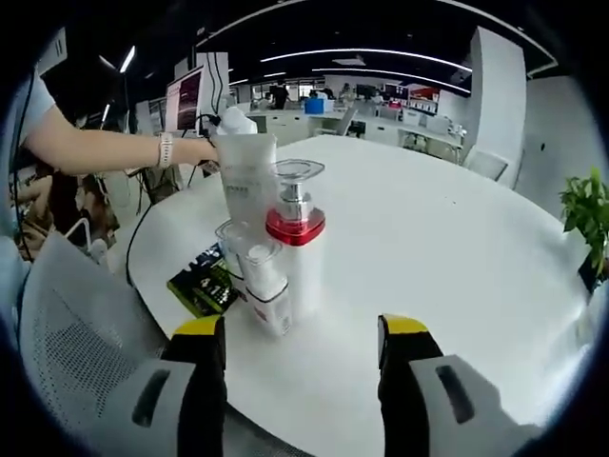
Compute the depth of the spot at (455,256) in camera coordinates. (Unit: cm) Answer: 27.4
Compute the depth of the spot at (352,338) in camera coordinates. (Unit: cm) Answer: 18.7
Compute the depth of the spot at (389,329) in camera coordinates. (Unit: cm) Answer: 8.7
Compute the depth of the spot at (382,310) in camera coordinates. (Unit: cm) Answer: 21.3
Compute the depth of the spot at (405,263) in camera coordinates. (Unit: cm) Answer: 27.3
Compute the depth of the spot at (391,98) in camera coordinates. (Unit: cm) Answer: 360.2
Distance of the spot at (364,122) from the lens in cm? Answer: 205.6
